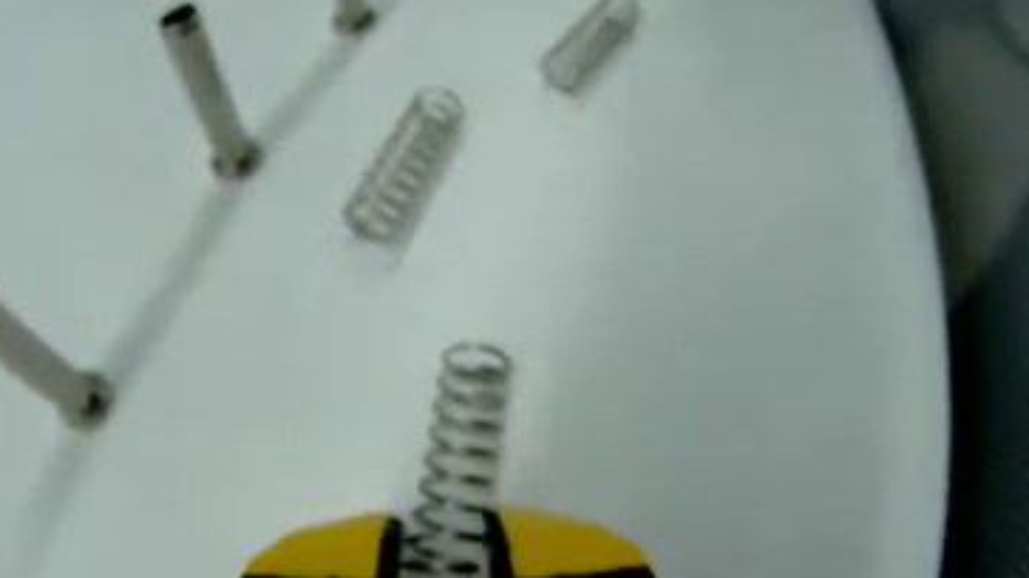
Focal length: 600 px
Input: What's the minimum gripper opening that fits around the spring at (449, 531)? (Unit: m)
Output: about 0.016 m
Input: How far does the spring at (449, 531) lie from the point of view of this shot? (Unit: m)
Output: about 0.118 m
